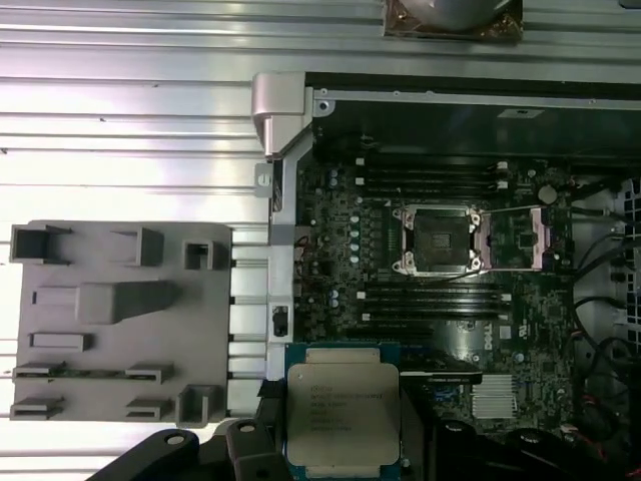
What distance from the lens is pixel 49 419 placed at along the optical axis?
0.41 metres

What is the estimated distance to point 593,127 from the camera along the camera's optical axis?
1.068 feet

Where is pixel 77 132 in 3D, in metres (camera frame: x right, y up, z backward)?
(-0.268, 0.124, -0.433)

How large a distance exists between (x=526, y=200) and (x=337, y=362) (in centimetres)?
36.0

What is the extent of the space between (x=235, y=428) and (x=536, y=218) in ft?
1.15

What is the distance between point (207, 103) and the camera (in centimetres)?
43.8

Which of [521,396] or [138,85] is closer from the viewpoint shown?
[521,396]

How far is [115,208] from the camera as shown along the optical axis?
427 mm

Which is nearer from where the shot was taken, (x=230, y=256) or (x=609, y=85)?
(x=609, y=85)

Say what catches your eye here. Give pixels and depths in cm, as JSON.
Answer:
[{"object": "cpu", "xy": [343, 426], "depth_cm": 14.5}, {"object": "green motherboard", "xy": [401, 332], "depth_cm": 40.8}, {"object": "dark square metal-framed socket", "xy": [440, 242], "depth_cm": 41.4}]

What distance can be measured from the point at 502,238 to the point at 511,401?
0.551 feet

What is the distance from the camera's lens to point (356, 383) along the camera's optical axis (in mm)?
146

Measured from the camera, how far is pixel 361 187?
0.41m

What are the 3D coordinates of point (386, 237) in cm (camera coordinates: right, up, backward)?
(6.9, 0.8, -41.4)

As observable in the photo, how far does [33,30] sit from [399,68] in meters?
0.41

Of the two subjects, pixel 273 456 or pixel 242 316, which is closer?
pixel 273 456

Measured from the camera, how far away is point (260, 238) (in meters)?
0.43

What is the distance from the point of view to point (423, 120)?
32.0 centimetres
